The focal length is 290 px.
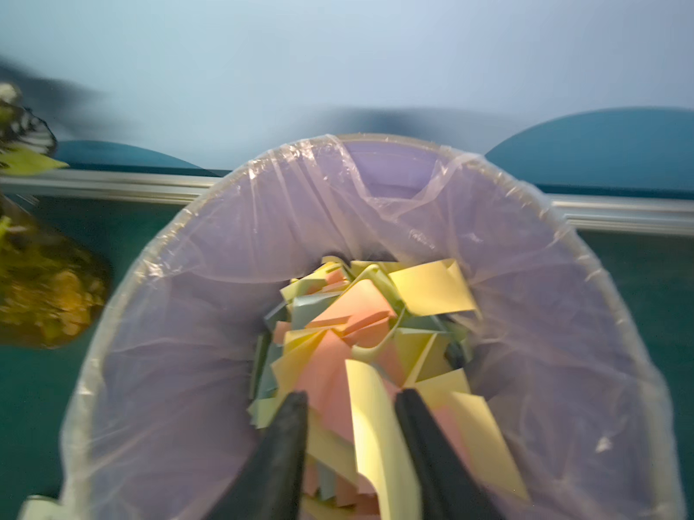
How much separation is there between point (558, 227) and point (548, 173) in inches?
11.38

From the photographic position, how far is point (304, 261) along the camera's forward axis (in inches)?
10.52

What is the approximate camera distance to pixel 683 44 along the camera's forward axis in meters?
0.238

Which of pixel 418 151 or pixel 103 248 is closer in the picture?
pixel 418 151

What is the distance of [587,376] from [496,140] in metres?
0.282

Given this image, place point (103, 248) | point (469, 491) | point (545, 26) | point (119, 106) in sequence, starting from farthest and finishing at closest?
point (103, 248), point (119, 106), point (545, 26), point (469, 491)

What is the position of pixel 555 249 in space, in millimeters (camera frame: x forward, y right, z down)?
(154, 109, -6)

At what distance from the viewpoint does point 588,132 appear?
12.60 inches

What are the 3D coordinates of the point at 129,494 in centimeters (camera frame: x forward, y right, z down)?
(11.7, -8.6, 8.6)

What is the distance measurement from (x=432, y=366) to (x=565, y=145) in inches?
11.46

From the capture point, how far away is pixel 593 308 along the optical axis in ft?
0.454

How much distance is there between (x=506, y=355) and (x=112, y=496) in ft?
0.705

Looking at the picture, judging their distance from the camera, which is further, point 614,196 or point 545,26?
point 614,196

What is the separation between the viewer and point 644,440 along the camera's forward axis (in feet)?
0.369

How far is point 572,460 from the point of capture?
131mm

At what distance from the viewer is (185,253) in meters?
0.171

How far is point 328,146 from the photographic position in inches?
7.24

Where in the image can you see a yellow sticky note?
(372, 432)

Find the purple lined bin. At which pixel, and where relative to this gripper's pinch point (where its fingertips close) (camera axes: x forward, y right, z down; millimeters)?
(207, 269), offset (92, -90, -42)
